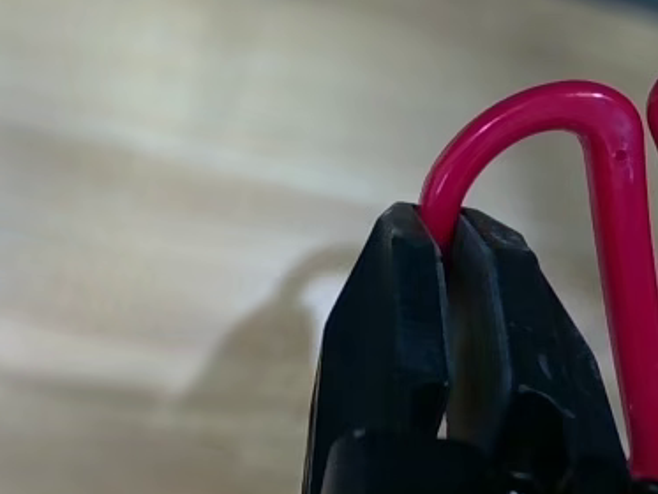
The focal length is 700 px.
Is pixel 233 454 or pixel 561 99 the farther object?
pixel 233 454

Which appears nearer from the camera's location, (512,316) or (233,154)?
(512,316)

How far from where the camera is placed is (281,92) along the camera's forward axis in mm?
225

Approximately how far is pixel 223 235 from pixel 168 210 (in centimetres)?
1.8

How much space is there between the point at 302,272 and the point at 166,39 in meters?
0.089

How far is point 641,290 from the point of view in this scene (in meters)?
0.116

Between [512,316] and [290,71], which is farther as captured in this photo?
[290,71]

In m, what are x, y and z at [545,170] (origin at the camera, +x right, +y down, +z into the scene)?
(0.071, -0.025, 0.223)

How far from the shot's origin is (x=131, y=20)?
229 mm

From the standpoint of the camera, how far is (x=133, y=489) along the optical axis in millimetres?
192

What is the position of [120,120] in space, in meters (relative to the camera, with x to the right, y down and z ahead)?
(-0.064, -0.039, 0.219)

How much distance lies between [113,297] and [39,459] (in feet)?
0.148

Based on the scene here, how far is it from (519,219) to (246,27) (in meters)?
0.109

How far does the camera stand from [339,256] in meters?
0.212

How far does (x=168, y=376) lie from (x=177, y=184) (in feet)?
0.185

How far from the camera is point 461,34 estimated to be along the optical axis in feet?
0.770

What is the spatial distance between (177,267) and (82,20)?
8.9cm

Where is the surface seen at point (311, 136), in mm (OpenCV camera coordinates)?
(-6, -35, 221)

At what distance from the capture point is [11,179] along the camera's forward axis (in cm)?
21.2

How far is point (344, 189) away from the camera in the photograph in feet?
0.713

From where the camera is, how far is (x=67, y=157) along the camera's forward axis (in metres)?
0.215
